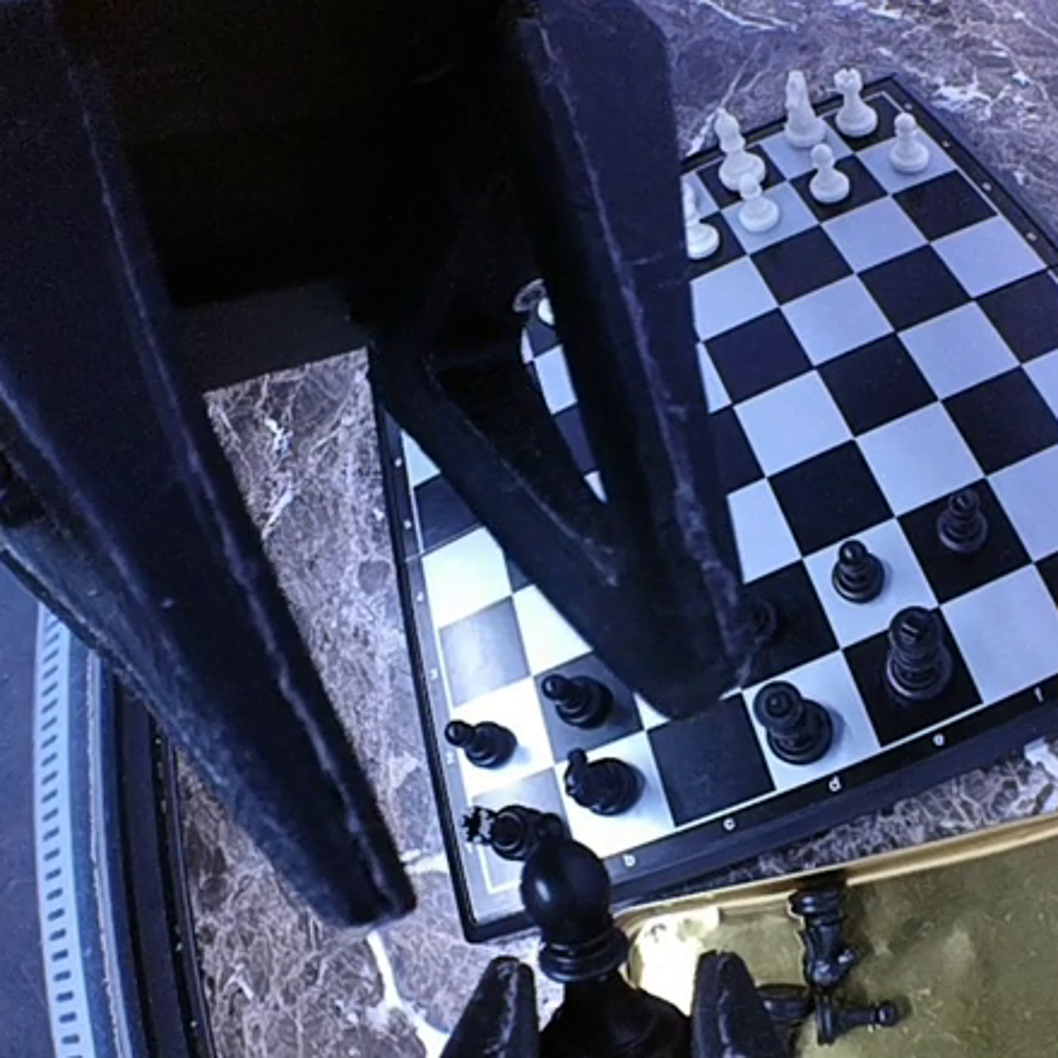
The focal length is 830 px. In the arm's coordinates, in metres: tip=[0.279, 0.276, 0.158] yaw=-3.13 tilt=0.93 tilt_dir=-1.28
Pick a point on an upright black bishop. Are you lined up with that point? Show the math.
Upright black bishop: pixel (592, 1006)
Where the gripper would land, going straight down: (613, 993)
Gap right in the image ≈ 0.003 m
Gap up in the image ≈ 0.000 m
Image right, in the arm's axes = (cos(yaw), sin(yaw)) = (cos(-3.13), sin(-3.13)) = (-1.000, -0.012)
Image up, in the arm's axes = (-sin(yaw), cos(yaw)) = (0.012, -1.000)
Move = gap right × image right + gap up × image up = 0.003 × (-1.000, -0.012) + 0.000 × (0.012, -1.000) = (-0.003, 0.000) m
Target = tip + move = (0.279, 0.276) + (-0.003, 0.000) = (0.276, 0.276) m
Distance to move = √((-0.003)² + 0.000²) = 0.003 m
Lined up (within 0.02 m)? 0.003 < 0.02, so yes
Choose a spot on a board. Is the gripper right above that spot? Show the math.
Board: pixel (1018, 357)
Where the gripper would land, going straight down: (613, 993)
Gap right in the image ≈ 0.096 m
Gap up in the image ≈ 0.176 m
Image right, in the arm's axes = (cos(yaw), sin(yaw)) = (cos(-3.13), sin(-3.13)) = (-1.000, -0.012)
Image up, in the arm's axes = (-sin(yaw), cos(yaw)) = (0.012, -1.000)
Move = gap right × image right + gap up × image up = 0.096 × (-1.000, -0.012) + 0.176 × (0.012, -1.000) = (-0.094, -0.177) m
Target = tip + move = (0.279, 0.276) + (-0.094, -0.177) = (0.185, 0.099) m
Distance to move = √((-0.094)² + (-0.177)²) = 0.200 m
Lined up (within 0.02 m)? 0.200 ≥ 0.02, so no
